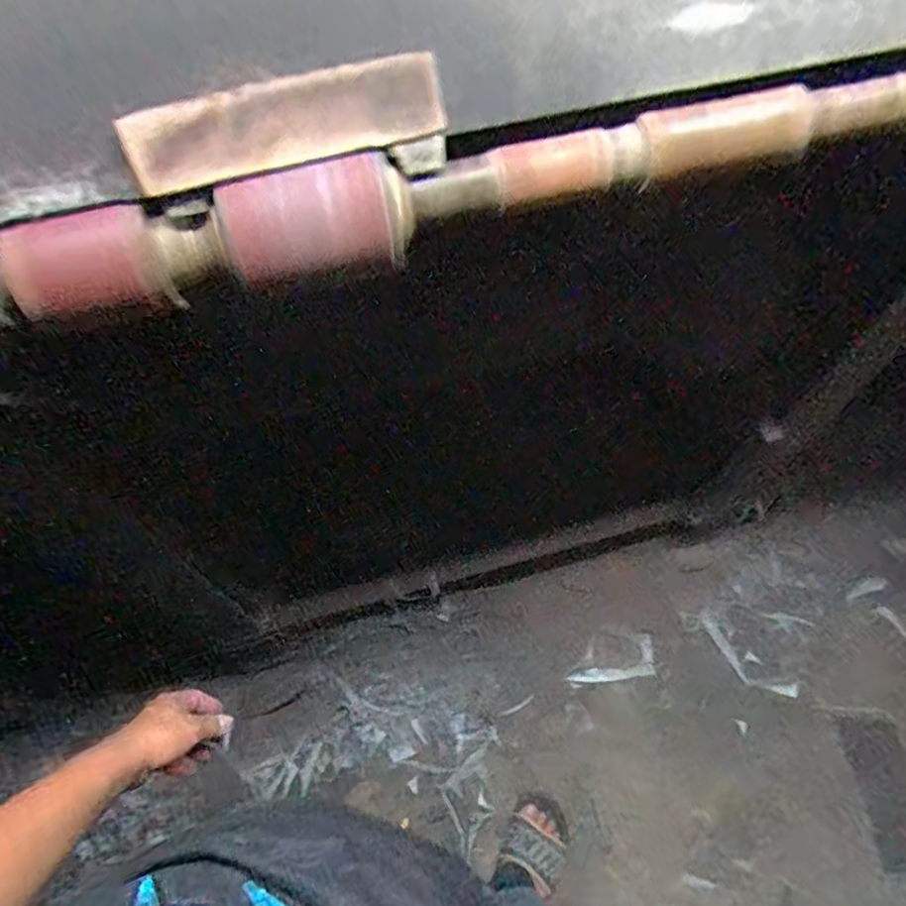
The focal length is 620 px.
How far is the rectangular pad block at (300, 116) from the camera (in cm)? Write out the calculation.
Edges: (124, 156), (441, 89)
Physical span: about 16.9 cm
Span in the image = sqrt((441 - 124)^2 + (156 - 89)^2) = 324 px
Distance from the camera = focal length * physical span / span in the image = 620 * 16.9 / 324 = 32.3 cm
